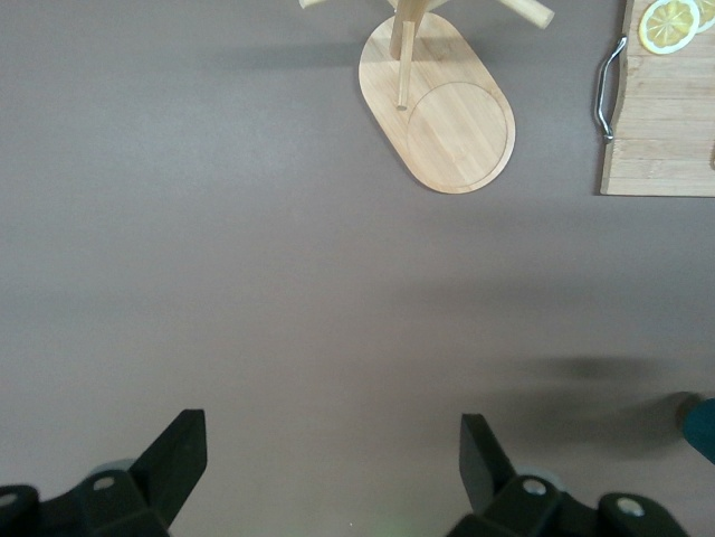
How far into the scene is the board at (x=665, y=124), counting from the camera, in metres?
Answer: I'd estimate 0.500 metres.
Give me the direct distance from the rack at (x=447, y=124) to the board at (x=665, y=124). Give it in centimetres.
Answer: About 25.3 centimetres apart.
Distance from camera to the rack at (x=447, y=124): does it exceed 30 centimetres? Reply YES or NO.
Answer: YES
